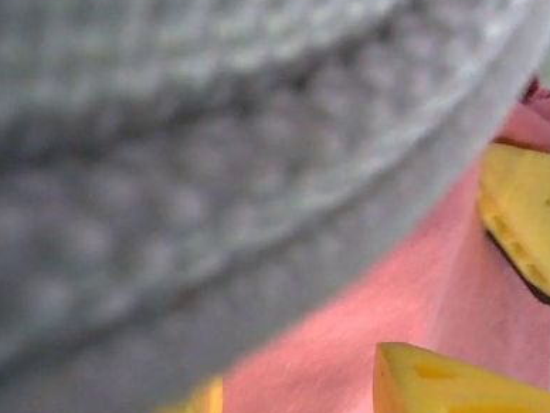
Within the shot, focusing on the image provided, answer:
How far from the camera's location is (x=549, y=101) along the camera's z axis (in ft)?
0.75

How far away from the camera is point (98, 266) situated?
1.86 inches

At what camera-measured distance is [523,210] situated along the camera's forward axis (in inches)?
8.32

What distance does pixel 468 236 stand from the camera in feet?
0.72

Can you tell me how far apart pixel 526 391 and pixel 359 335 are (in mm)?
109

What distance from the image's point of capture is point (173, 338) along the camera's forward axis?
5.3 centimetres

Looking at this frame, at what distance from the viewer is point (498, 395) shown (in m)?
0.07

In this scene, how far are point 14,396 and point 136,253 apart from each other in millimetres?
15

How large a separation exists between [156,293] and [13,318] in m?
0.01

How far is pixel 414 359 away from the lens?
83 mm

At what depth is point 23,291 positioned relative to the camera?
0.04 metres

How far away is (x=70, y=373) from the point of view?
4.9 centimetres

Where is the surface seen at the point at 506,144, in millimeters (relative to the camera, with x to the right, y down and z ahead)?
(93, -25, 218)

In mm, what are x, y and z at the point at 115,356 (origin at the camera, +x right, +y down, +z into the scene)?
(-14, 13, 51)

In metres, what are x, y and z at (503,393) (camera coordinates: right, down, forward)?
(0.030, 0.024, 0.073)
